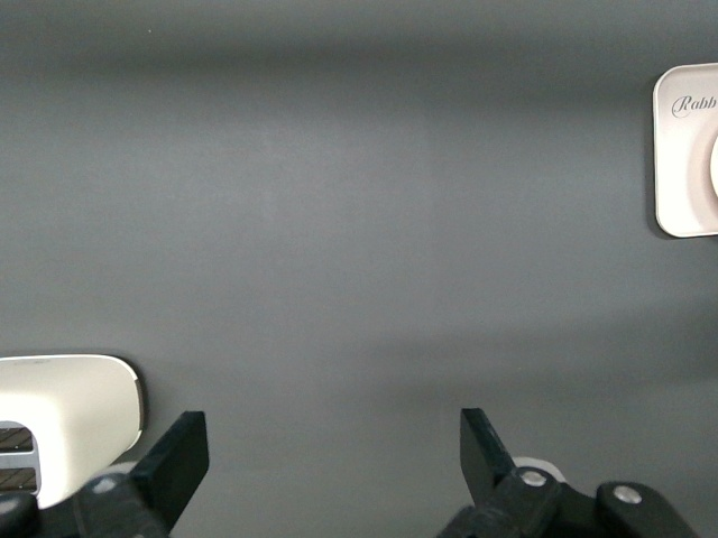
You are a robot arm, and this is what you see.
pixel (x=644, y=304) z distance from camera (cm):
58.9
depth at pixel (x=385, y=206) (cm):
57.2
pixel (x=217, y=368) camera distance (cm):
58.3
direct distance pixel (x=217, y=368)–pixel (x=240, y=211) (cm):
21.3
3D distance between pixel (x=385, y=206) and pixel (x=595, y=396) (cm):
39.0
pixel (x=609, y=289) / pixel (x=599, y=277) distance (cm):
2.2
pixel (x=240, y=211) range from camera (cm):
56.8
